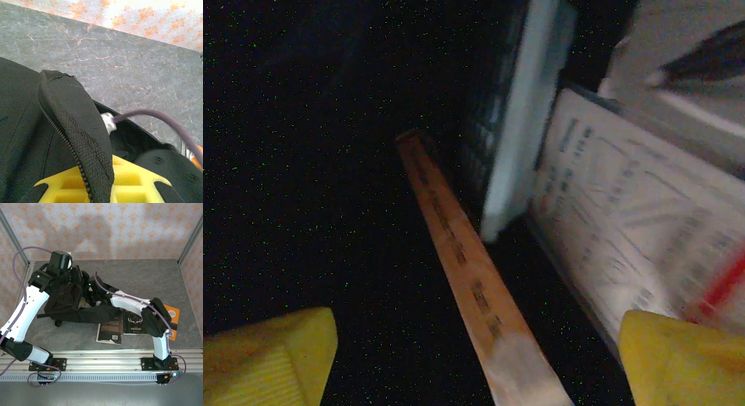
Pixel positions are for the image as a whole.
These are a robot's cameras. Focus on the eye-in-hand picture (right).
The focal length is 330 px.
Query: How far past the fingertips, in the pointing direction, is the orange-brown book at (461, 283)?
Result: Roughly 0.9 in.
